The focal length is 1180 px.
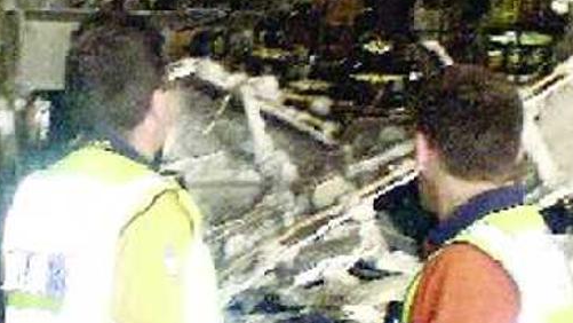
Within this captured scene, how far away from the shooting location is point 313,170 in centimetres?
753

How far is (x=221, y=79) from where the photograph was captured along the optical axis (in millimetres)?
8078

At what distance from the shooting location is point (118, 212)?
2.58 meters

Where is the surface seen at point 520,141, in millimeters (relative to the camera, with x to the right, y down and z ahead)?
(550, -47, 2824)

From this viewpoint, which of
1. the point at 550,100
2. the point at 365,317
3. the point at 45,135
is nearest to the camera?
the point at 365,317

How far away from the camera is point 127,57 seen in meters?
2.69

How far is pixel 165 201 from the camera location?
8.57 ft

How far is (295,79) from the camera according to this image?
9.77 m

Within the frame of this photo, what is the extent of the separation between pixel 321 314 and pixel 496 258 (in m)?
3.12

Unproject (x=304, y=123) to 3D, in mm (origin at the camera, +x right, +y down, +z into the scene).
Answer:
(121, -256, 7931)

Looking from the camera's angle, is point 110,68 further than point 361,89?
No

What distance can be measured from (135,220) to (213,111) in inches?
212

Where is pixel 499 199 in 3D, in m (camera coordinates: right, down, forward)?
(0.49, 0.09, 2.76)

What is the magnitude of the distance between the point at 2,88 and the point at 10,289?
28.5 feet

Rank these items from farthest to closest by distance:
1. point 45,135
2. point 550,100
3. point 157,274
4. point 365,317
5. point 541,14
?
point 45,135
point 541,14
point 550,100
point 365,317
point 157,274

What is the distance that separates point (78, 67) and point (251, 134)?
5.05 meters

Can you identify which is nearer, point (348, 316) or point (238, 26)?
point (348, 316)

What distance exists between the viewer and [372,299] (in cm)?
587

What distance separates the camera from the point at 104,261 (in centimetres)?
256

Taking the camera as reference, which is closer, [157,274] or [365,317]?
[157,274]

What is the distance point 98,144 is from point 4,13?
798cm

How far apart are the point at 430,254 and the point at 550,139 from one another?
14.2 ft

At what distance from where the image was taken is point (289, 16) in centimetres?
1014
